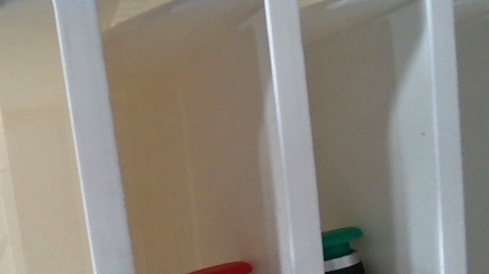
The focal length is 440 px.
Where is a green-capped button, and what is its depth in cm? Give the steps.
Location: (335, 239)
Opposite edges: (338, 228), (345, 255)
Apparent size = √((345 − 338)² + (255 − 228)²) = 28 px
Physical size ≈ 1.4 cm
Distance = focal length × physical size ÷ apparent size = 440 × 1.4 ÷ 28 = 22.0 cm
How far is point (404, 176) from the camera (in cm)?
19.1
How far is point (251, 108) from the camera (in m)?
0.165
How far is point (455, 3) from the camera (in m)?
0.196
